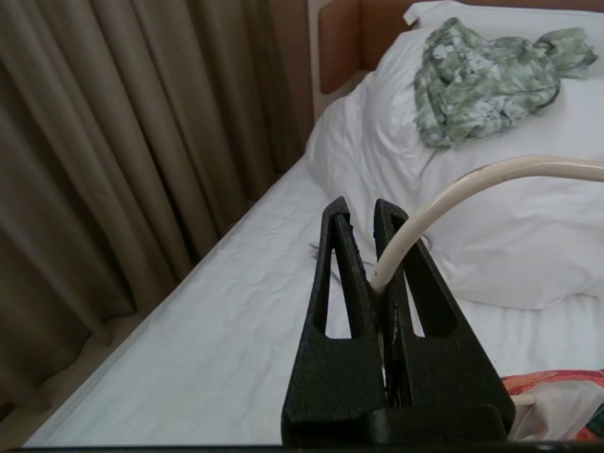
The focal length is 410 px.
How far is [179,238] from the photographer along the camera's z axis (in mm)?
1821

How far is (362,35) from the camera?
5.071ft

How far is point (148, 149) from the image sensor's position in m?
1.664

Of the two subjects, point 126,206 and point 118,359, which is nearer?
point 118,359

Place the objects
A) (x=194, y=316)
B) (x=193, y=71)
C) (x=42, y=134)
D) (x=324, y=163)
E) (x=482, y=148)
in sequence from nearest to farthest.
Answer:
1. (x=482, y=148)
2. (x=194, y=316)
3. (x=324, y=163)
4. (x=42, y=134)
5. (x=193, y=71)

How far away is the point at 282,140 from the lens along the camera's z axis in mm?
2222

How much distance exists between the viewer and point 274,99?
2.089 m

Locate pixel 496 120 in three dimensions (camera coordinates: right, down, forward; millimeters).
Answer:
(416, -227, 832)

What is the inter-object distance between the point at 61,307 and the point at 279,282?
3.554 feet

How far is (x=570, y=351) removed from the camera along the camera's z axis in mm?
806

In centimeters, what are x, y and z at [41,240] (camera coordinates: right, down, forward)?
(-93.4, 4.9, 153.8)

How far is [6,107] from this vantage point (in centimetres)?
136.5

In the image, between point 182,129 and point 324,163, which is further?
point 182,129

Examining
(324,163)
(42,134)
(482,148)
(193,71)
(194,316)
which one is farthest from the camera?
(193,71)

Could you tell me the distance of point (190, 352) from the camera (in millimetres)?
941

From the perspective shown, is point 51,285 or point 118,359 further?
point 51,285

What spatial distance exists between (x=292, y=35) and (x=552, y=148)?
55.46 inches

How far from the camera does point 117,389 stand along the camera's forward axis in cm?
88.7

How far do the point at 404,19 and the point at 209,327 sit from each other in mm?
1248

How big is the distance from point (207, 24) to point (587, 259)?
1.645 metres

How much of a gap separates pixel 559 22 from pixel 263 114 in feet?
4.393

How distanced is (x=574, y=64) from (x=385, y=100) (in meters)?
0.447

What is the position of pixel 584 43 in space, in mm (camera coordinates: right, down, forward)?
(666, -432, 897)
